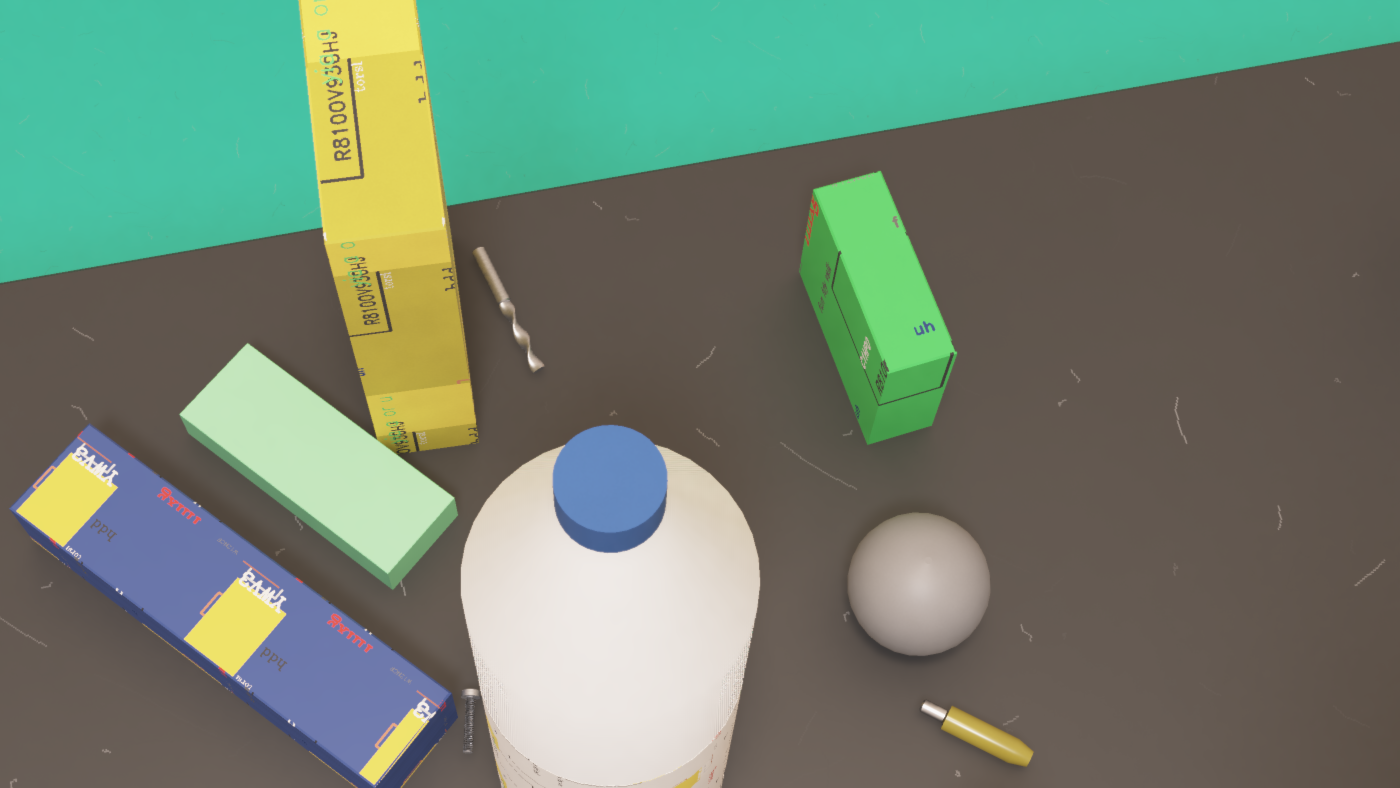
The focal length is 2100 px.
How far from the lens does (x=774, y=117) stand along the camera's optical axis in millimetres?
1736

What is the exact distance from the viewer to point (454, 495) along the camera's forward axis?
872 millimetres

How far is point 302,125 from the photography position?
171.6 cm

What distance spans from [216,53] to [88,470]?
3.200 ft

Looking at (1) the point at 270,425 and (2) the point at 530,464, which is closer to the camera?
(2) the point at 530,464

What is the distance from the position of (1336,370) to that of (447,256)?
1.344ft

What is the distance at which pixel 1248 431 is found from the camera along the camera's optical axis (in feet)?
2.945

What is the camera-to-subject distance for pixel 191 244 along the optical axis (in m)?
1.669

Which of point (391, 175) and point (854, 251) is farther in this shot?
point (854, 251)

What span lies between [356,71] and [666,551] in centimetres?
25.1

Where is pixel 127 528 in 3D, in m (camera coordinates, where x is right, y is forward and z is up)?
(-0.225, 0.822, -0.053)

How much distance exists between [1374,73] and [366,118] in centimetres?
49.9

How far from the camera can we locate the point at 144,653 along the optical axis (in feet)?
2.757

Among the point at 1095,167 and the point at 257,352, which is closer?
the point at 257,352

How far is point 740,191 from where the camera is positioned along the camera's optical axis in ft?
3.070

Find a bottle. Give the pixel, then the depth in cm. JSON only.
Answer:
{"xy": [610, 616], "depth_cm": 57.2}

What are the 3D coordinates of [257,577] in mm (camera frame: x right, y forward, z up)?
(-172, 816, -71)

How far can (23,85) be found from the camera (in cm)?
172.2
